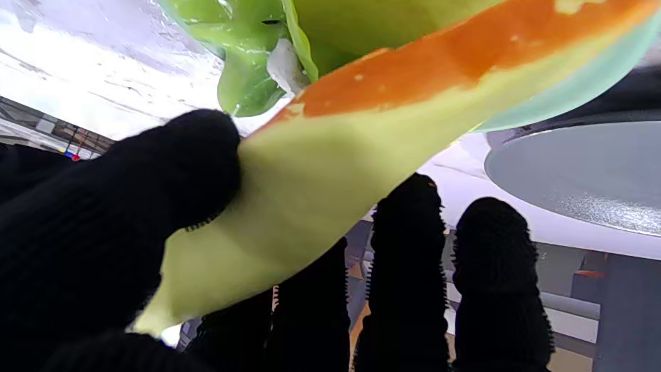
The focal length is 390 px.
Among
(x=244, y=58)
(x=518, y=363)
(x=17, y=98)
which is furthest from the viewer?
(x=17, y=98)

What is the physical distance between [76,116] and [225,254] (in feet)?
2.43

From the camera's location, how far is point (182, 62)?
291 mm

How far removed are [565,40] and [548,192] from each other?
21.7 centimetres

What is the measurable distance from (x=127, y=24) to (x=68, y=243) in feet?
0.84

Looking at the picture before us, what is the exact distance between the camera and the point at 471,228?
112 mm

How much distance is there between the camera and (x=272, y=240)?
96 millimetres

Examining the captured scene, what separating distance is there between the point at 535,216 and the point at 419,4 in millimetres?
357

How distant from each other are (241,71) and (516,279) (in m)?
0.15

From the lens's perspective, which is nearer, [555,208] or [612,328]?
[555,208]

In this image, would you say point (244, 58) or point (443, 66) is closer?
point (443, 66)

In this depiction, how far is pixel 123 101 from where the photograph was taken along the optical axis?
47.6cm

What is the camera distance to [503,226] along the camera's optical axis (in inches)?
4.30

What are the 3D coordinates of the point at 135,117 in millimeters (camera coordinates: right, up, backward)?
(-286, 100, -558)

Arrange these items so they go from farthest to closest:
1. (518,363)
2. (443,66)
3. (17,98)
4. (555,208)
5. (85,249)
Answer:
(17,98)
(555,208)
(518,363)
(443,66)
(85,249)

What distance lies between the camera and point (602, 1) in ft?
0.26

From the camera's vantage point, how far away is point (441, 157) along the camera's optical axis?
0.33m

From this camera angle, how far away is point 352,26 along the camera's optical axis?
0.15 m

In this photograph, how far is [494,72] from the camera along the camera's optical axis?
0.256 feet

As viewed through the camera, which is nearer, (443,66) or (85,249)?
(85,249)

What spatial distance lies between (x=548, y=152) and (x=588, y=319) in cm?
33.9

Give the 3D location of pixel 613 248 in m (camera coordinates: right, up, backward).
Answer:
(0.310, -0.068, -0.437)

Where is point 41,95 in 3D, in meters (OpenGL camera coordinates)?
(-0.461, 0.145, -0.598)
